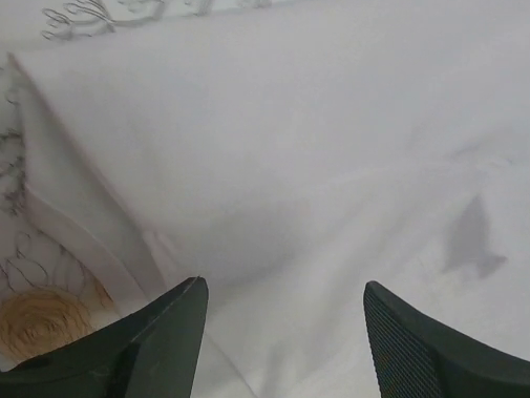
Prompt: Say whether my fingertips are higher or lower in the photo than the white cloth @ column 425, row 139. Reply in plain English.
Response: In the photo, the fingertips appear lower than the white cloth @ column 425, row 139.

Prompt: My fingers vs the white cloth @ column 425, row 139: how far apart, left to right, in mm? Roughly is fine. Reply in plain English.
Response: Should be 73 mm right.

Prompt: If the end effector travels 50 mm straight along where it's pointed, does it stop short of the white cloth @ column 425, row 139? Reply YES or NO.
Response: YES

